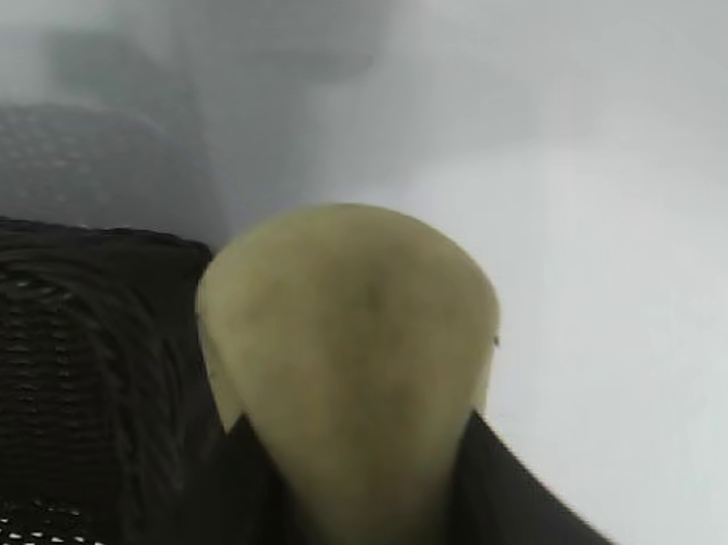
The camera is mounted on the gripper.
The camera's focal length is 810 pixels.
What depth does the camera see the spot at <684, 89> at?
About 24.7cm.

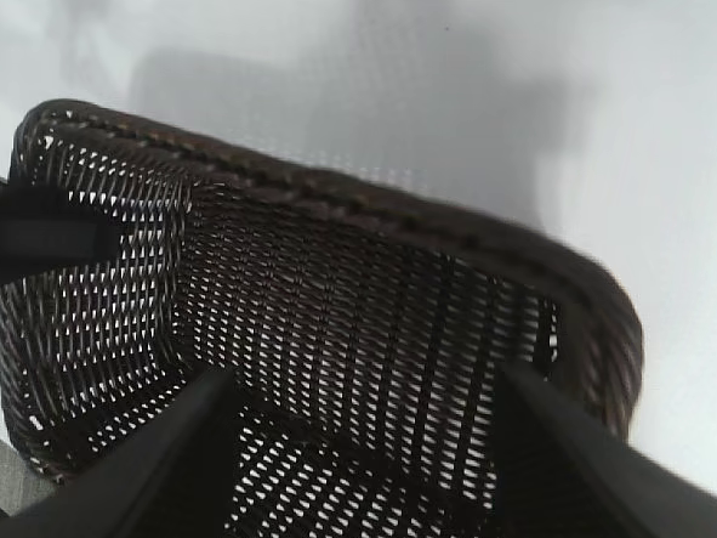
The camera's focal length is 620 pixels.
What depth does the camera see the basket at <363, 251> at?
About 34.2cm.

